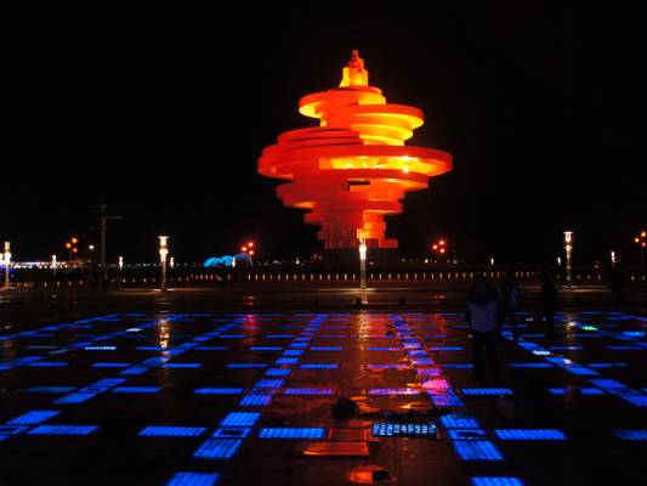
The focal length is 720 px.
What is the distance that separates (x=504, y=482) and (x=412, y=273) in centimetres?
6225

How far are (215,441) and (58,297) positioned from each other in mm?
34524

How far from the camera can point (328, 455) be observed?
7452 millimetres

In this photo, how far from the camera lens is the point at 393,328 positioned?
21538mm

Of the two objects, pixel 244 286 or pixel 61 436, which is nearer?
pixel 61 436

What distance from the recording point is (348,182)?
68198 mm

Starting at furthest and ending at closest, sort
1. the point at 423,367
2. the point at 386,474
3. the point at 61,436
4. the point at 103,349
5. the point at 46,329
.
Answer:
the point at 46,329
the point at 103,349
the point at 423,367
the point at 61,436
the point at 386,474

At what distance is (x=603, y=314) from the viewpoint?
2666 centimetres

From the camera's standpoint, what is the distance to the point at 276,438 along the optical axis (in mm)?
8216

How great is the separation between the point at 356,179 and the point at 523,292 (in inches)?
1100

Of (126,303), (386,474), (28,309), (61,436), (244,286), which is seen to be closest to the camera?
(386,474)

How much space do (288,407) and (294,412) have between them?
35 centimetres

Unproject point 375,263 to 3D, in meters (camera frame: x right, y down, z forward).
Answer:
(5.15, 1.98, 71.20)

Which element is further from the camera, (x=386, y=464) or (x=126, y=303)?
(x=126, y=303)

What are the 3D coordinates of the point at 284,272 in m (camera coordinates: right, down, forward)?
(-3.68, 2.82, 68.12)

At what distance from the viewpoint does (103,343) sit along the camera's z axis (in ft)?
59.8

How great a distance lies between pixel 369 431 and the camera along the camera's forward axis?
852 cm

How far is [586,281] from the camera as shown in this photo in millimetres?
57806

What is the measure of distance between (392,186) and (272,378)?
58627mm

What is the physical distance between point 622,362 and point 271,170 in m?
59.1

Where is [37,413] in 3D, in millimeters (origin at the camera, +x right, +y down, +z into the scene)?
(-3851, 2293, 9587)

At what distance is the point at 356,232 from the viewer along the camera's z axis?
231ft

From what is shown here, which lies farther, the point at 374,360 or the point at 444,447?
the point at 374,360
